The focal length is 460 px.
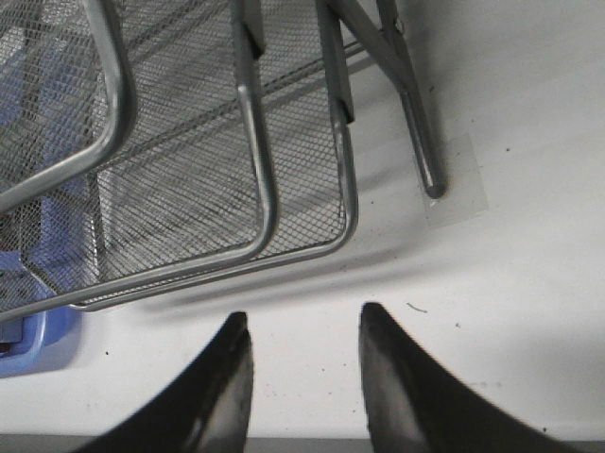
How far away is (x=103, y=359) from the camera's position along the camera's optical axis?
37.5 cm

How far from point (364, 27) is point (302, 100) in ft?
0.29

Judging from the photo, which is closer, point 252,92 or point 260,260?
point 252,92

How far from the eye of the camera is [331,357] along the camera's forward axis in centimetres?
25.6

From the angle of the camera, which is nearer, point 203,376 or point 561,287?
point 203,376

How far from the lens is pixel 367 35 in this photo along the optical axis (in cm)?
20.5

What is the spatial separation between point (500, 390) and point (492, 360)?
0.041ft

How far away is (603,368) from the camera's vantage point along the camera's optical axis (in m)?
0.19

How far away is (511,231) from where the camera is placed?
213mm

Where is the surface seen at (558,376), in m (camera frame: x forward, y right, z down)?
(0.195, 0.107, 0.067)

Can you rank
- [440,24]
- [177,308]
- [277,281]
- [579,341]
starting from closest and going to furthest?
[579,341]
[440,24]
[277,281]
[177,308]

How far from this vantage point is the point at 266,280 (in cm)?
29.1

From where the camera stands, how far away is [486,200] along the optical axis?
22.2cm

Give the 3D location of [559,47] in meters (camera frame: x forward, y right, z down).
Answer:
(0.214, 0.118, -0.077)

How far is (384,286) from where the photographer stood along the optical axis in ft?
0.80

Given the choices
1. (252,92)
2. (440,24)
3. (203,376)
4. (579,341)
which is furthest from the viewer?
(440,24)

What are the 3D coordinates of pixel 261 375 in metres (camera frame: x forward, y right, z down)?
(0.281, -0.023, 0.096)

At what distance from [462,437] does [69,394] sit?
0.41 meters

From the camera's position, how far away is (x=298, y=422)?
0.858ft

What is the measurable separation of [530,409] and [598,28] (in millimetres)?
168

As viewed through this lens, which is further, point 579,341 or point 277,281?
point 277,281

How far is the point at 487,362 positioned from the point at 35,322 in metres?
0.42

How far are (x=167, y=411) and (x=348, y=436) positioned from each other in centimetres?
19.9
